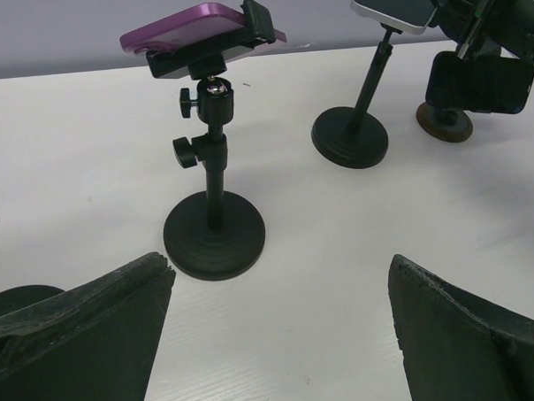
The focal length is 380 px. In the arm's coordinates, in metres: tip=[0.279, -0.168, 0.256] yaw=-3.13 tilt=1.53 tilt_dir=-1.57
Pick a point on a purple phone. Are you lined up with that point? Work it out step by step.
Purple phone: at (194, 22)
Where the gripper would land if lowered straight down: (245, 395)
Offset right in the picture ~ -0.054 m
Offset up in the picture ~ 0.142 m
Picture right, in the arm's axes = (cos(yaw), sin(yaw)) = (cos(-3.13), sin(-3.13)) = (-1.000, -0.012)
Picture up, in the arm's axes = (-sin(yaw), cos(yaw)) = (0.012, -1.000)
Move = offset right * picture right + offset up * picture up = -0.054 * (-1.000, -0.012) + 0.142 * (0.012, -1.000) = (0.056, -0.141) m
Target = tip + move = (0.279, -0.168) + (0.056, -0.141) = (0.335, -0.309) m
Length of the move = sqrt(0.056**2 + (-0.141)**2) = 0.152 m
Lined up (within 0.02 m)? 0.152 >= 0.02, so no
